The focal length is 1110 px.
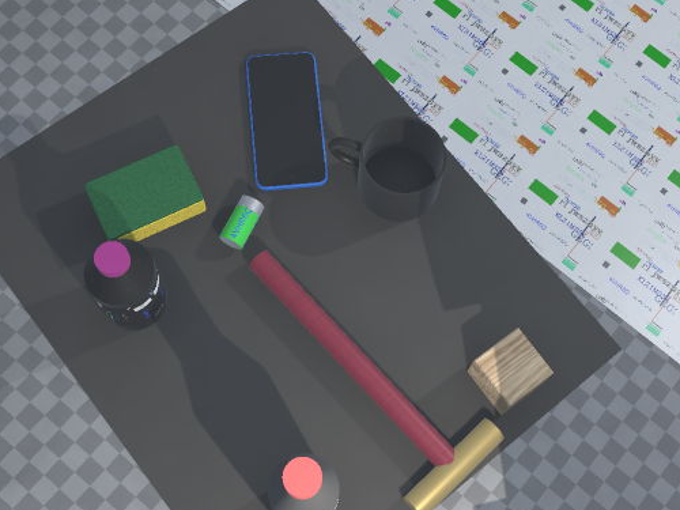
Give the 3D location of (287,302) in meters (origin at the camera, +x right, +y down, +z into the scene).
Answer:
(-0.052, 0.047, 1.111)

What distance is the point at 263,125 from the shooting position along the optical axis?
1182 mm

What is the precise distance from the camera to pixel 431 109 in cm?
204.0

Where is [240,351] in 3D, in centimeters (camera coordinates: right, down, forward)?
(-9.9, 9.6, 111.6)

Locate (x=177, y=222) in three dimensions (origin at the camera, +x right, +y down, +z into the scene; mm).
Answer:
(-167, -34, 1151)

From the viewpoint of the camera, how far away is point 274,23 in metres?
1.23

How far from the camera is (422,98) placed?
2.05m

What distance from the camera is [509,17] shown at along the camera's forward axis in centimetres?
210.3

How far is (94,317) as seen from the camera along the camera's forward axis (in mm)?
1124

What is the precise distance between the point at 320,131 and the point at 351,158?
5.2cm

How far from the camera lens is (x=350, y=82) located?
120.9 centimetres

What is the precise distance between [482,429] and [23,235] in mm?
501

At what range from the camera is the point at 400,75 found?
206.0 cm

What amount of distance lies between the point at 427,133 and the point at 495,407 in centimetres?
28.3

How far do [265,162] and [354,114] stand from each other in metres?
0.11

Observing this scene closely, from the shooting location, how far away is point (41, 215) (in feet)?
3.79
